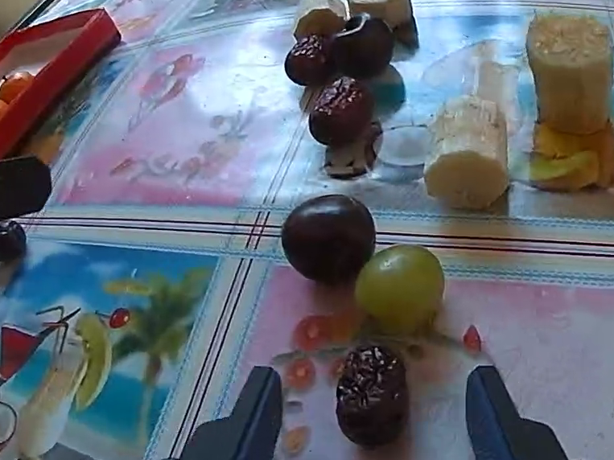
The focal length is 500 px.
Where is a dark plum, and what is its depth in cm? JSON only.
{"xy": [329, 238], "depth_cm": 13.4}
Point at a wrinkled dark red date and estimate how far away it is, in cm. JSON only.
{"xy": [371, 392], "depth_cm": 11.3}
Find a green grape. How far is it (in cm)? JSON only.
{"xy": [399, 286], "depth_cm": 12.3}
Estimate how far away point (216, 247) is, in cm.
16.7
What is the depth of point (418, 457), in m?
0.115
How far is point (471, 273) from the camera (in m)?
0.140
